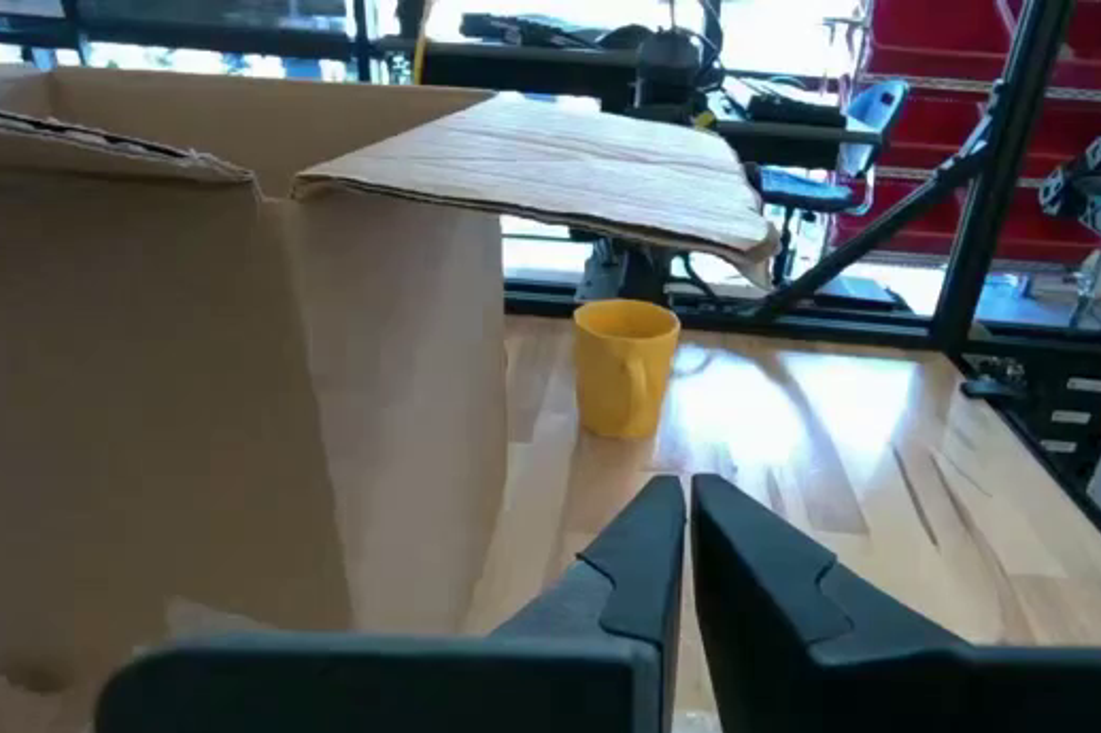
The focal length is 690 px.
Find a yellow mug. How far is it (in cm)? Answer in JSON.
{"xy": [611, 394], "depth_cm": 54.8}
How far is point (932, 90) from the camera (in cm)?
288.9
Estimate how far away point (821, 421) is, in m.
0.614
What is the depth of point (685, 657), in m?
0.056
